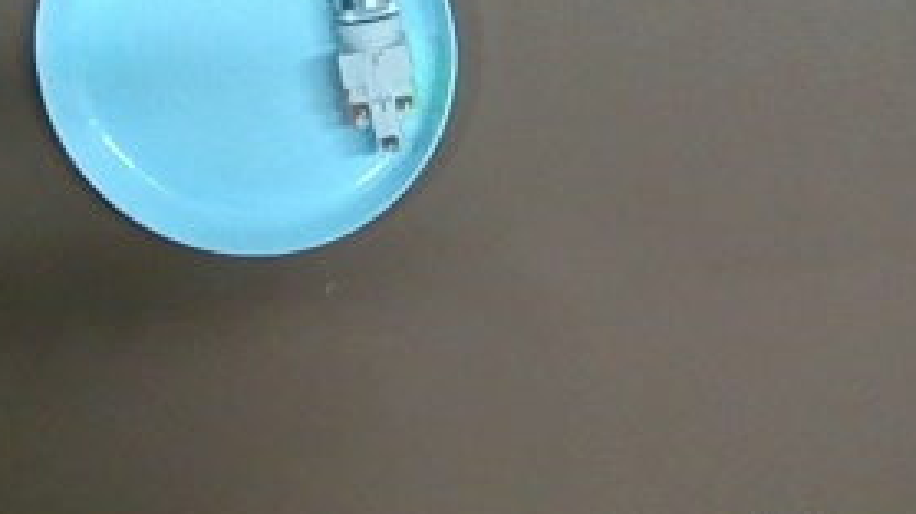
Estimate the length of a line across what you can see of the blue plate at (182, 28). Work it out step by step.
True size ≈ 18.5 cm
Opposite edges: (37, 51), (456, 51)
Size in pixels = 456 - 37 = 419 px
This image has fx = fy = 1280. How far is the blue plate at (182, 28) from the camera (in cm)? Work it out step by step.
Distance = focal length · true size / size in pixels = 1280 · 18.5 / 419 = 56.5 cm
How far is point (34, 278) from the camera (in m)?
0.600
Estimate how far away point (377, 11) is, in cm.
54.1
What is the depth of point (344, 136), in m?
0.581
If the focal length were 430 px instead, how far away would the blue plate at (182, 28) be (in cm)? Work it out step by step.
Distance = focal length · true size / size in pixels = 430 · 18.5 / 419 = 19.0 cm
